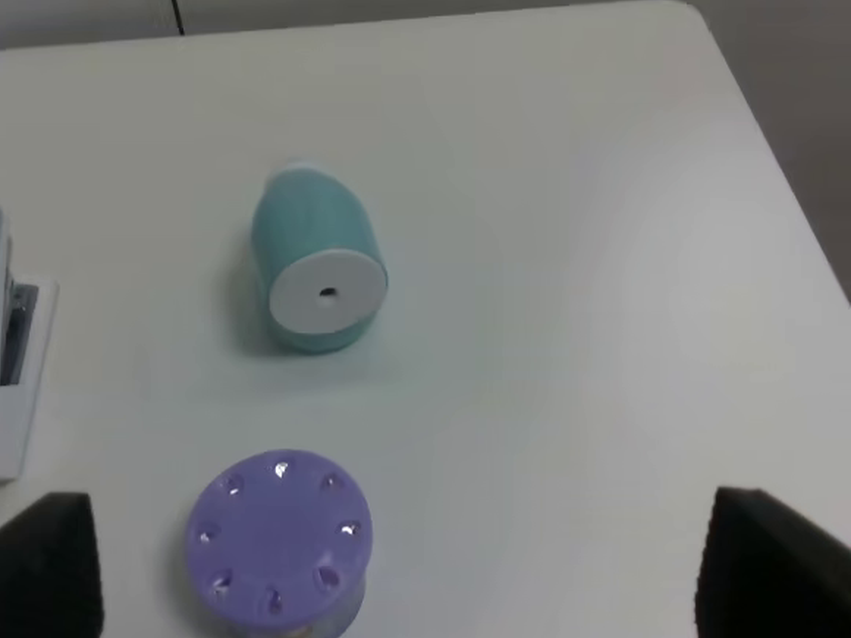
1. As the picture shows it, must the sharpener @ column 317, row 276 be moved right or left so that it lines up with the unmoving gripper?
Right.
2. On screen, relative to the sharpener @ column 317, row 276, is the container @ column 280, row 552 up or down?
Down.
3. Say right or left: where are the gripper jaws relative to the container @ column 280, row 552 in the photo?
Right.
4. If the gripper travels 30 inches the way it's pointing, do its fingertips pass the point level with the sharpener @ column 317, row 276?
Yes.
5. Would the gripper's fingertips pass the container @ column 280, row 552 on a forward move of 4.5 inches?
No.
